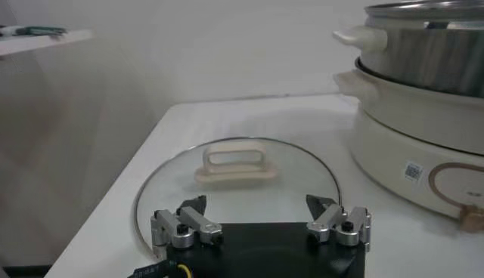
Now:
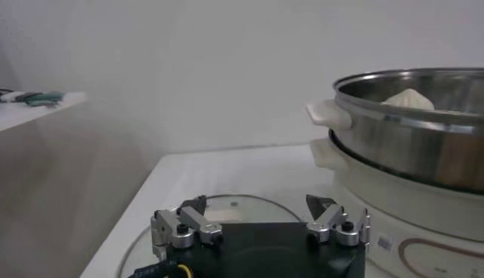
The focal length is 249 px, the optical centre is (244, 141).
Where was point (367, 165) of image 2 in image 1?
[402, 85]
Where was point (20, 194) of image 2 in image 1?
[30, 143]
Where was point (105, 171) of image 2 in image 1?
[113, 121]
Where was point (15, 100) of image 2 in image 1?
[16, 33]
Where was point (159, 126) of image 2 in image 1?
[167, 73]
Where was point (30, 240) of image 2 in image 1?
[44, 190]
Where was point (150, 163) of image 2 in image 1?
[158, 113]
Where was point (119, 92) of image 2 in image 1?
[125, 35]
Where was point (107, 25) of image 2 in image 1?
out of view
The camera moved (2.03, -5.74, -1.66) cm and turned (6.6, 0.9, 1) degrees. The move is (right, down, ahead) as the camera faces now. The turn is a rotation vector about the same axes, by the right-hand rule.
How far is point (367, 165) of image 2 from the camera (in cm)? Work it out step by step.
Match in image 1: (402, 85)
Lens distortion: small
Without the rotation = (402, 85) rotated by (-6.6, -0.9, -1) degrees = (393, 112)
Disparity in y = 112 - 165 = -53 px
Pixels from centre = 112 - 141 = -29 px
Depth = (focal length * move down - pixels from centre * move ahead) / disparity = (249 * (-5.74) - (-29) * (-1.66)) / (-53) = (-1429.26 - 48.14) / (-53) = -1477.4 / (-53) = 27.9 cm
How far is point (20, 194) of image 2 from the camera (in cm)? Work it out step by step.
Match in image 1: (30, 143)
Lens distortion: small
Without the rotation = (30, 143) rotated by (-6.6, -0.9, -1) degrees = (22, 176)
Disparity in y = 176 - 194 = -18 px
Pixels from centre = 176 - 141 = 35 px
Depth = (focal length * move down - pixels from centre * move ahead) / disparity = (249 * (-5.74) - 35 * (-1.66)) / (-18) = (-1429.26 - (-58.1)) / (-18) = -1371.16 / (-18) = 76.2 cm
